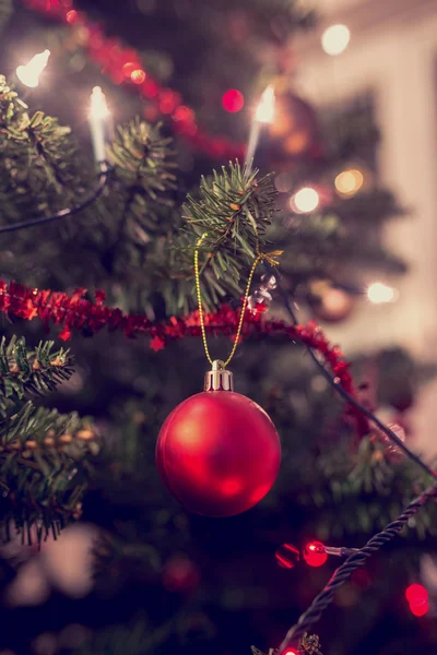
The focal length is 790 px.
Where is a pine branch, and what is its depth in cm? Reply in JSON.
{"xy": [224, 233], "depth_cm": 36.6}
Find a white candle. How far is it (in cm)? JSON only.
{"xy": [259, 120], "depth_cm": 45.7}
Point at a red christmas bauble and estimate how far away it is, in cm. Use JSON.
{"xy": [219, 453], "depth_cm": 34.9}
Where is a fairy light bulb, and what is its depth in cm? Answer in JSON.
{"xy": [98, 122], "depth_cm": 42.8}
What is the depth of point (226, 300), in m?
0.433
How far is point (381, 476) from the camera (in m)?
0.480
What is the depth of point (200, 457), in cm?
35.0
